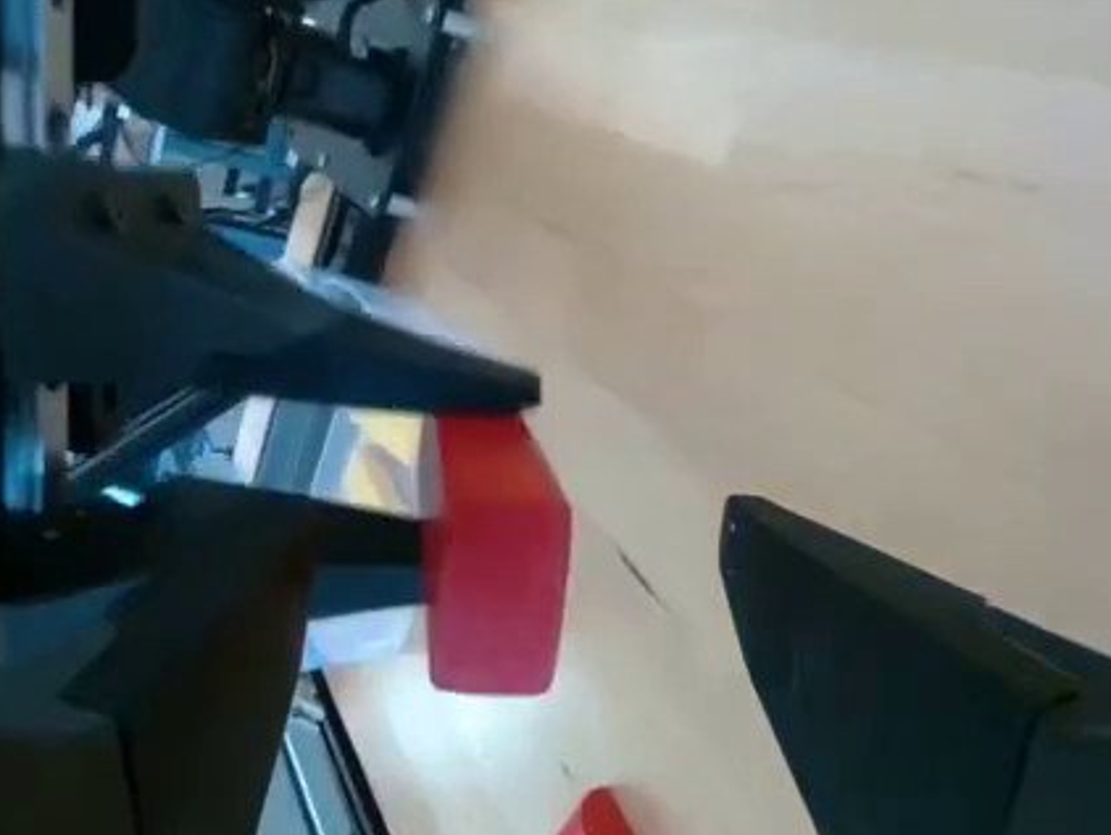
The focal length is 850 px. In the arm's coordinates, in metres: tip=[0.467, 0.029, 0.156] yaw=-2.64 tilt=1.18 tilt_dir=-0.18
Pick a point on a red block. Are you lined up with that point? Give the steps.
Red block: at (498, 536)
Spot straight below the gripper: (534, 525)
Error right in the image: about 0.001 m
Error up in the image: about 0.000 m
Image right, in the arm's axes = (cos(yaw), sin(yaw)) = (cos(-2.64), sin(-2.64)) = (-0.877, -0.481)
Image up, in the arm's axes = (-sin(yaw), cos(yaw)) = (0.481, -0.877)
Move = error right * image right + error up * image up = 0.001 * (-0.877, -0.481) + 0.000 * (0.481, -0.877) = (-0.001, 0.000) m
Goal = tip + move = (0.467, 0.029) + (-0.001, 0.000) = (0.466, 0.029) m
Distance to move = sqrt((-0.001)^2 + 0.000^2) = 0.001 m
Lined up (within 0.02 m)? 0.001 < 0.02, so yes
